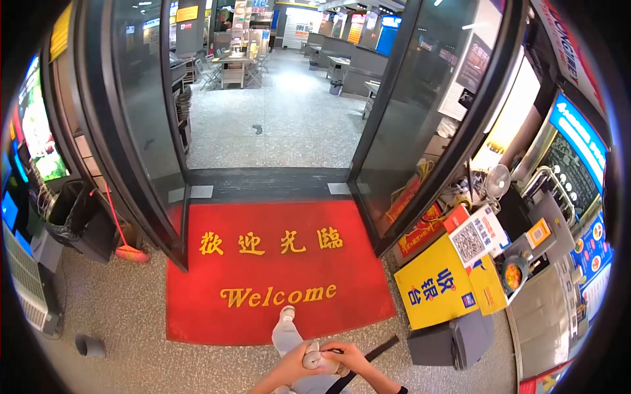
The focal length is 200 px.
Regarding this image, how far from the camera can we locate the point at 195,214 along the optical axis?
5.260 ft

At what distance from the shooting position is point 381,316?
1.364 metres

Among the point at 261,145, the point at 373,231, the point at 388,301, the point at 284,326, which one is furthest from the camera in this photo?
the point at 261,145

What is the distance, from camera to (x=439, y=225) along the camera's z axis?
126.1 cm

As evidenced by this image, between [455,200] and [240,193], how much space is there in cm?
185.7

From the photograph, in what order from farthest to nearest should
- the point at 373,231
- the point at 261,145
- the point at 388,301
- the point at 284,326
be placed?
the point at 261,145 → the point at 373,231 → the point at 388,301 → the point at 284,326

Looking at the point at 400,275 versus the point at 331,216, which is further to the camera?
the point at 331,216

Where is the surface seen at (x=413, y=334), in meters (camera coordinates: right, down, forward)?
(0.839, 1.112, 1.200)

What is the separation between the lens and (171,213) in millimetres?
1543

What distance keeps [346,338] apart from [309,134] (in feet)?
8.453

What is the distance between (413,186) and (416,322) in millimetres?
1073

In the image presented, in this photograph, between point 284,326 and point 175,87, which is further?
point 175,87

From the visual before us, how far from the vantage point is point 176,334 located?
0.950m

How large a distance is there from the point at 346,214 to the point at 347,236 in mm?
258

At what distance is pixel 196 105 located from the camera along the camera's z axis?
3123 millimetres

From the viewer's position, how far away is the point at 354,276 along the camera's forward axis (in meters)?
1.561

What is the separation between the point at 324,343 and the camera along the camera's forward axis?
14.27 inches

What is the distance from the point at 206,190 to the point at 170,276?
2.941 feet

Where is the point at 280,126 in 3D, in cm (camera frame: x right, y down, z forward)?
(-44.5, -106.1, 286.6)

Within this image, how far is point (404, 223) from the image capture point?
129.6 centimetres

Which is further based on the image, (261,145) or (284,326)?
(261,145)

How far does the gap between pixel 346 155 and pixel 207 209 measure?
6.017 feet

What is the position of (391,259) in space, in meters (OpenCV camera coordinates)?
(0.762, 0.579, 1.736)
